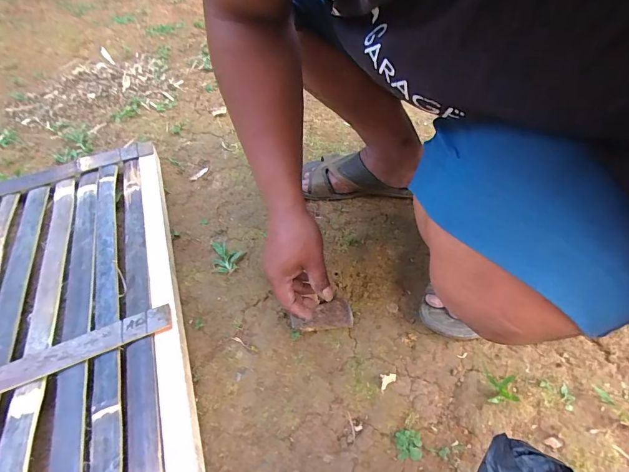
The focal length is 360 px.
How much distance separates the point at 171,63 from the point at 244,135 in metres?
0.875

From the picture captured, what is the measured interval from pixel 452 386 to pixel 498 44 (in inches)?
16.70

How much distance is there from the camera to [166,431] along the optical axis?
398 millimetres

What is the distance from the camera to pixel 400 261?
59.8cm

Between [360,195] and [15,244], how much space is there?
0.599 meters

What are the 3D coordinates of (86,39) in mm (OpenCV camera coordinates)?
(-762, -658, 1208)

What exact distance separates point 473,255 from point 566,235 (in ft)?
0.143

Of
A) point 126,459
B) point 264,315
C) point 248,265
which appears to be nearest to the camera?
point 126,459

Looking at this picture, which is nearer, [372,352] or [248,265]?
[372,352]

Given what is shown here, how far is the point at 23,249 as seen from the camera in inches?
23.41

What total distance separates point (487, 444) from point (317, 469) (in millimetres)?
199

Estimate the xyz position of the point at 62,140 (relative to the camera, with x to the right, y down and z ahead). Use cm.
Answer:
(-60.1, -22.9, 86.3)

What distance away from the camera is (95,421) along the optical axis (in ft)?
1.347

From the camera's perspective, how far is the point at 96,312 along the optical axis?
1.650 feet

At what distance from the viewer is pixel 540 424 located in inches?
17.09

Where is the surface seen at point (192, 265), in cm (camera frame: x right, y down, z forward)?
(-20.7, 5.0, 61.4)

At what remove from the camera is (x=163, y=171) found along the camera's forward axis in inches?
30.47

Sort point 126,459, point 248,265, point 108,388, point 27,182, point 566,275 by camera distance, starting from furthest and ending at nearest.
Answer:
point 27,182 > point 248,265 > point 108,388 > point 126,459 > point 566,275

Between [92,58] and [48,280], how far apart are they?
874mm

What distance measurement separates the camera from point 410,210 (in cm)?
66.6

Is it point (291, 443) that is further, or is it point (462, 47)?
point (291, 443)

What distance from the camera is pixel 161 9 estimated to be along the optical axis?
140.7 cm

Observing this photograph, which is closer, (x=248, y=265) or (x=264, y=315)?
(x=264, y=315)
